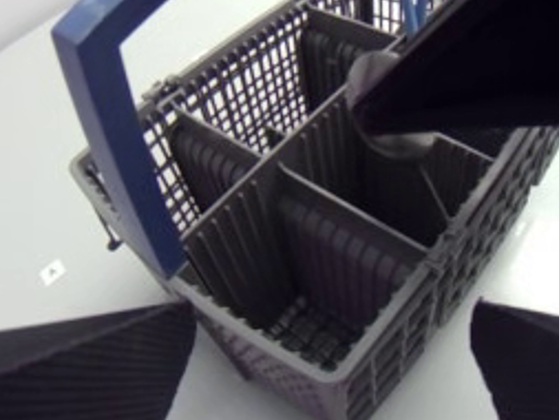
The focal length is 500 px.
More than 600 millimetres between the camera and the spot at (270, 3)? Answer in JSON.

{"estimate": false}

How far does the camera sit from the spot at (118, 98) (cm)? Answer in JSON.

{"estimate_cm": 11.7}

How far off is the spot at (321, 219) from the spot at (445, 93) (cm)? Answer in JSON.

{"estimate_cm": 9.0}

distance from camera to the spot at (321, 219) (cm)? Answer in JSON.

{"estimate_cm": 19.6}

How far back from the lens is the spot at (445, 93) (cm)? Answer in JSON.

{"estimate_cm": 11.6}

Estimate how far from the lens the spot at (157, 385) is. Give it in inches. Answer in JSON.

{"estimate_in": 3.7}

